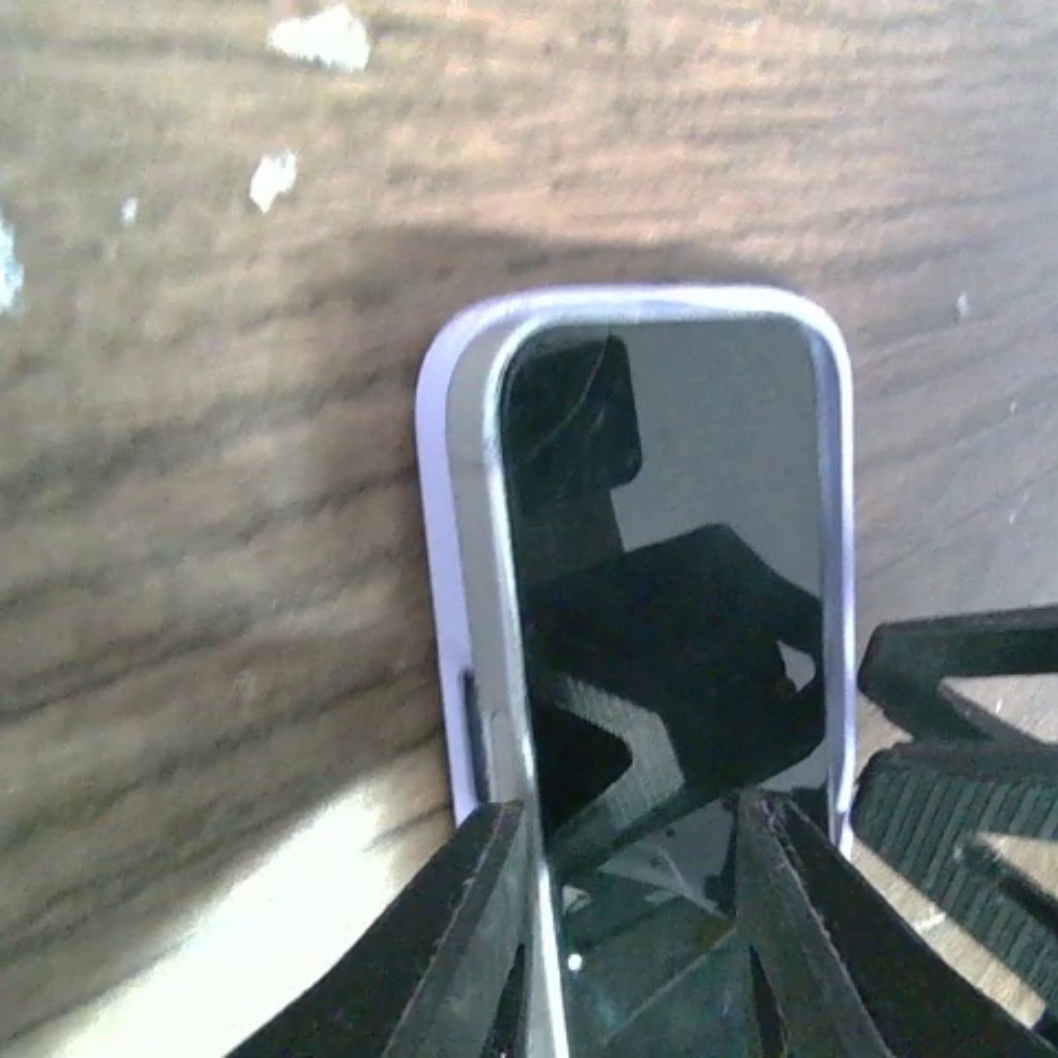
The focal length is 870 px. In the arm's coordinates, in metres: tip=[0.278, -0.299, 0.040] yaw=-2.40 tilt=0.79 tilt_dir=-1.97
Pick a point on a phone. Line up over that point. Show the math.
Phone: at (633, 450)
Spot straight below the gripper: (537, 799)
Offset right in the image ≈ 0.017 m
Offset up in the image ≈ 0.043 m
Image right, in the arm's axes = (cos(yaw), sin(yaw)) = (cos(-2.40), sin(-2.40)) = (-0.737, -0.675)
Image up, in the arm's axes = (-sin(yaw), cos(yaw)) = (0.675, -0.737)
Move = offset right × image right + offset up × image up = 0.017 × (-0.737, -0.675) + 0.043 × (0.675, -0.737) = (0.016, -0.043) m
New position = tip + move = (0.278, -0.299) + (0.016, -0.043) = (0.294, -0.342) m
Distance to move = √(0.016² + (-0.043)²) = 0.046 m
Lined up before moving (within 0.02 m)? 0.046 ≥ 0.02, so no
